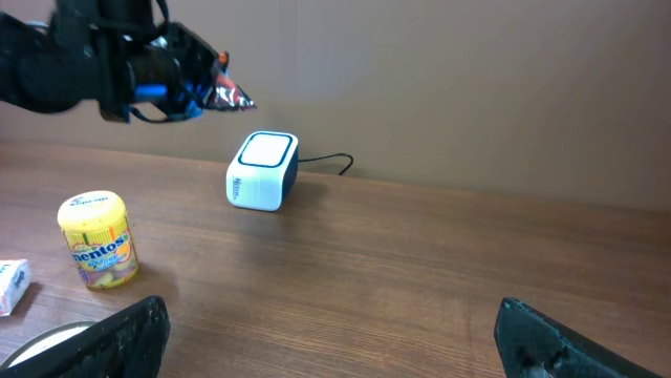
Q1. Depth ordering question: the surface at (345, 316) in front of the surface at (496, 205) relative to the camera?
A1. Yes.

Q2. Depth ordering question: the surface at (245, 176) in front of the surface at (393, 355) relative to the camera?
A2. No.

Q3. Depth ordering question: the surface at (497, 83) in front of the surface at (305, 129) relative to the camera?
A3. Yes.

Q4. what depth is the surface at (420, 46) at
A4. Around 54.5 cm.

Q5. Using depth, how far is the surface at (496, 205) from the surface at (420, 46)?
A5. Around 28.7 cm.

